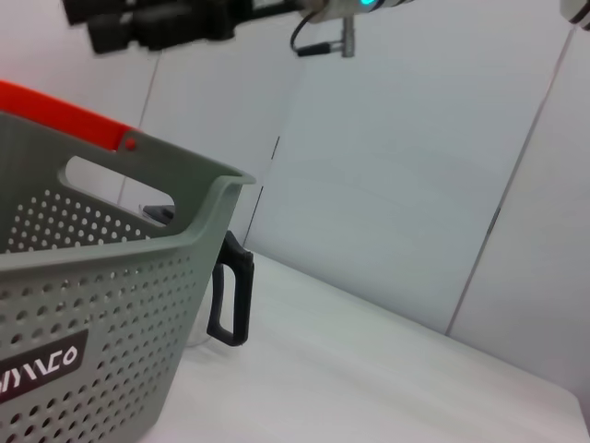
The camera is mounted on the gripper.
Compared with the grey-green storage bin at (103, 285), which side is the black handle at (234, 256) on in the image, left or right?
Right
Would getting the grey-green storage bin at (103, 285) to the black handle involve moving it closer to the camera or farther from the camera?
Farther
